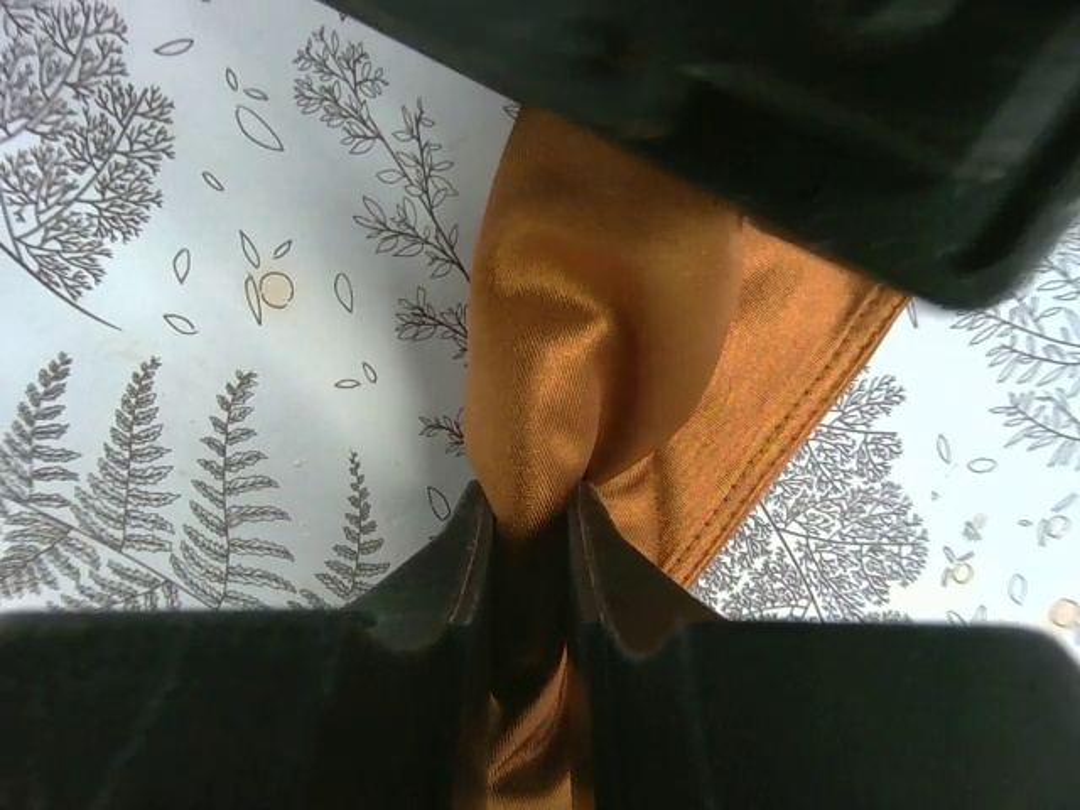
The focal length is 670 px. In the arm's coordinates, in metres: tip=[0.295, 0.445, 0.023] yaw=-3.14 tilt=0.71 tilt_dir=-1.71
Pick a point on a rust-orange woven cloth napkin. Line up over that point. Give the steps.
Rust-orange woven cloth napkin: at (662, 346)
Where the gripper would land: (534, 497)
Error right in the image ≈ 0.022 m
Error up in the image ≈ 0.035 m
Image right, in the arm's axes = (cos(yaw), sin(yaw)) = (cos(-3.14), sin(-3.14)) = (-1.000, -0.002)
Image up, in the arm's axes = (-sin(yaw), cos(yaw)) = (0.002, -1.000)
Move = error right * image right + error up * image up = 0.022 * (-1.000, -0.002) + 0.035 * (0.002, -1.000) = (-0.022, -0.035) m
New position = tip + move = (0.295, 0.445) + (-0.022, -0.035) = (0.273, 0.410) m
Distance to move = sqrt((-0.022)^2 + (-0.035)^2) = 0.041 m
Lined up before moving (within 0.02 m)? 0.041 >= 0.02, so no
